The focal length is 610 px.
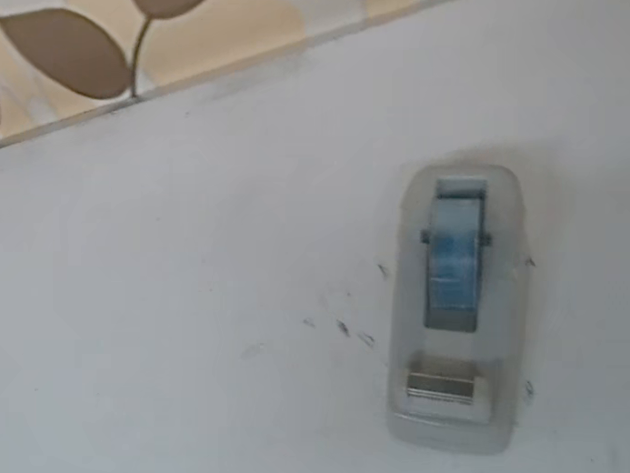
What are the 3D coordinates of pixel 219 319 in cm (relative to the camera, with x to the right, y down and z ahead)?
(-5.6, 4.5, 34.7)

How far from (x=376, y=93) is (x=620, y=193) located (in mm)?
157

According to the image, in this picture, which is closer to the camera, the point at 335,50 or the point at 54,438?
the point at 54,438

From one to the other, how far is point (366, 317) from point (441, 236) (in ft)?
0.246

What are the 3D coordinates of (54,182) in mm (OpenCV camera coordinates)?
(-201, -39, 448)

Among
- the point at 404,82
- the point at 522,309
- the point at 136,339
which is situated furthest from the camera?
the point at 404,82

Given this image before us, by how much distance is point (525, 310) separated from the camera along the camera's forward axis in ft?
1.022

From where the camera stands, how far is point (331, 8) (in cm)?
47.4

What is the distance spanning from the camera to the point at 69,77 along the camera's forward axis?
47.6 centimetres

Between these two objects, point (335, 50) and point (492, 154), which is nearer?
point (492, 154)

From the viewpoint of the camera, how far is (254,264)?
36.3 centimetres

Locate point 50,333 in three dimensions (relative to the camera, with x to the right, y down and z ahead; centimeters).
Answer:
(-17.0, 5.8, 37.1)

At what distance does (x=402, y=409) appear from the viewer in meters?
0.263

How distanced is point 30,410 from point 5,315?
77mm

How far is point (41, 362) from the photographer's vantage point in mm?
360

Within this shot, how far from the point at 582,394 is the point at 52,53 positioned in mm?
416

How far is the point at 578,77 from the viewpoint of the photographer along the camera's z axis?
0.386 meters

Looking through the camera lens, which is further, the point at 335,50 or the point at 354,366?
the point at 335,50

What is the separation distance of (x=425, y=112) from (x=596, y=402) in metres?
0.190

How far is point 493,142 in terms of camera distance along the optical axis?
37.3 centimetres

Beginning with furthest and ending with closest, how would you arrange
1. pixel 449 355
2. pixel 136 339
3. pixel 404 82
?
pixel 404 82, pixel 136 339, pixel 449 355

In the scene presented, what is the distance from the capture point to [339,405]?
0.305m

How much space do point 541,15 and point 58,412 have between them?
0.382 metres
